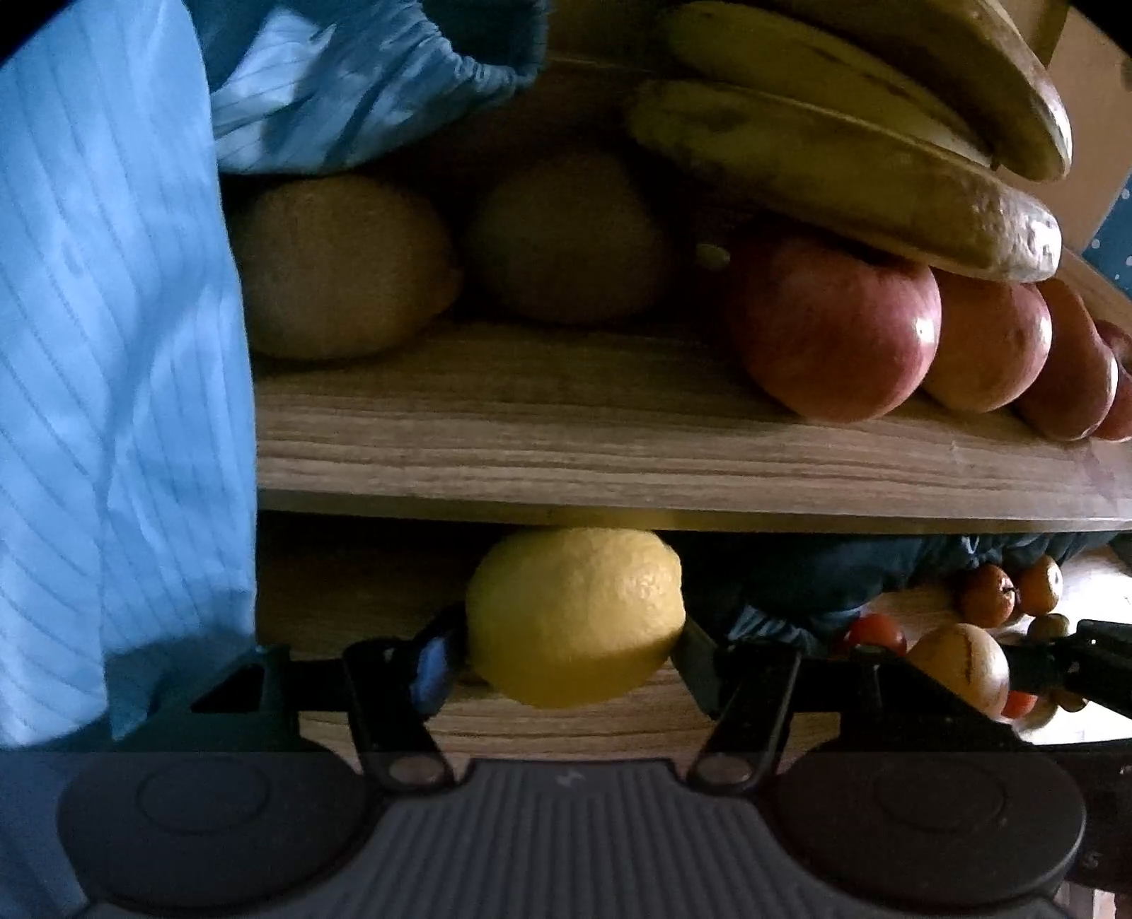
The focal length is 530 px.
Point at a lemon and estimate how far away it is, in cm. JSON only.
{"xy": [575, 617], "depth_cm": 11.8}
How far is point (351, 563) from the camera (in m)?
0.16
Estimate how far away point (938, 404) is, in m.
0.15
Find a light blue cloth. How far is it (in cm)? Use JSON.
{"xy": [127, 432], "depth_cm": 6.1}
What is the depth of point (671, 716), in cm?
15.4
